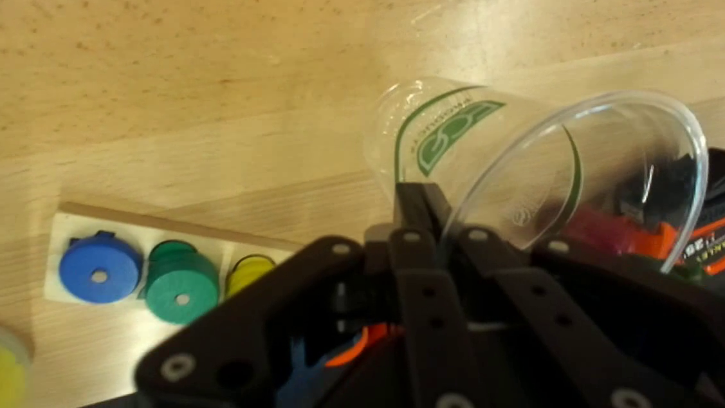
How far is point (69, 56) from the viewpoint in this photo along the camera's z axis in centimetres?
22.8

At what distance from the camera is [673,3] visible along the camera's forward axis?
317mm

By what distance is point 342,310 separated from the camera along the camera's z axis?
4.66 inches

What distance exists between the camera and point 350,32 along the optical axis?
0.868 ft

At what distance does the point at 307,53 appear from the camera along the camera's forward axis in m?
0.263

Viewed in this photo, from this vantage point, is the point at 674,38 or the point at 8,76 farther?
the point at 674,38

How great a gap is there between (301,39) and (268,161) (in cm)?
7.3

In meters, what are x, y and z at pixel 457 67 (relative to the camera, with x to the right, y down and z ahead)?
(0.058, -0.084, 0.292)

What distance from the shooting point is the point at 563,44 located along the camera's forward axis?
307 mm

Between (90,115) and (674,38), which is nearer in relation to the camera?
(90,115)

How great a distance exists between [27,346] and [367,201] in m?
0.231

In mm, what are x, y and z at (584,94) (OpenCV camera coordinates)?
(151, -75, 328)

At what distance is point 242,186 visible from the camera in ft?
0.933

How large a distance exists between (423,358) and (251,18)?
0.720 ft

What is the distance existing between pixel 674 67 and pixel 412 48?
199 mm

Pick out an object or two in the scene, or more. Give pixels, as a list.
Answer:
- clear plastic cup [498, 136]

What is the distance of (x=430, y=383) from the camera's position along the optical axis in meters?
0.073

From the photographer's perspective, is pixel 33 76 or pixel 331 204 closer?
pixel 33 76
